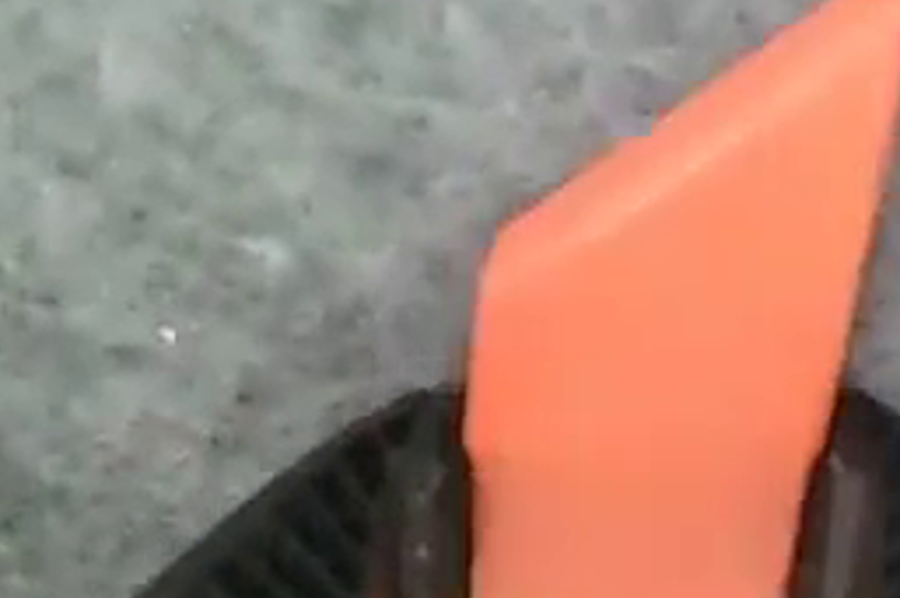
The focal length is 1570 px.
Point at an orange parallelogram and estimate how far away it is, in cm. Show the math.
Location: (670, 351)
Opposite edges: (473, 331), (832, 414)
Size in the image = √((832 − 473)² + (414 − 331)²) = 368 px
Actual size ≈ 2.6 cm
Distance from the camera = focal length × actual size / size in the image = 1570 × 2.6 / 368 = 11.1 cm
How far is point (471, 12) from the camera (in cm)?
10.5
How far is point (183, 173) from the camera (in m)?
0.11
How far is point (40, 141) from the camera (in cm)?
11.0
